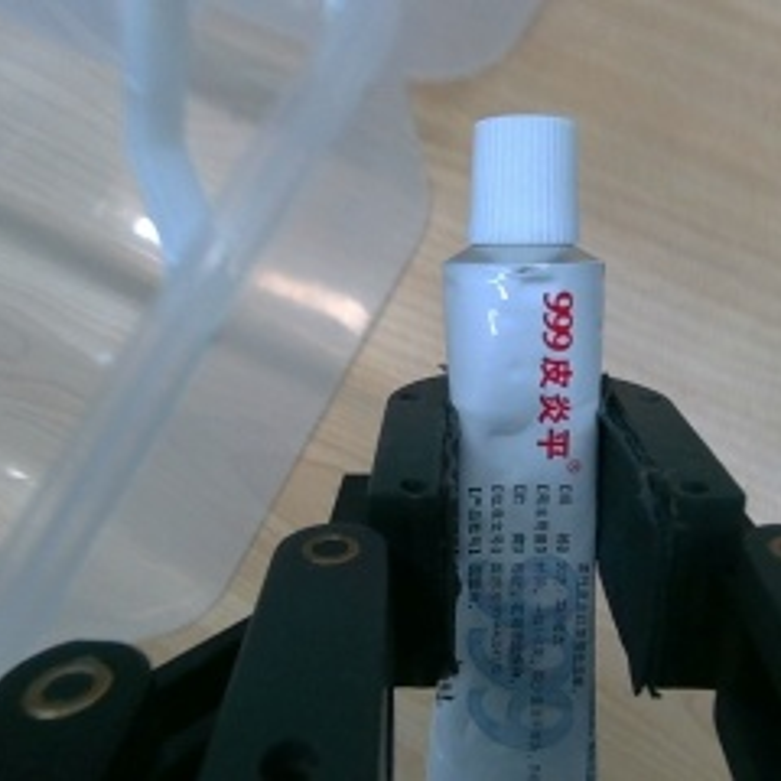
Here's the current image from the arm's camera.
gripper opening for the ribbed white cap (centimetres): 1.4
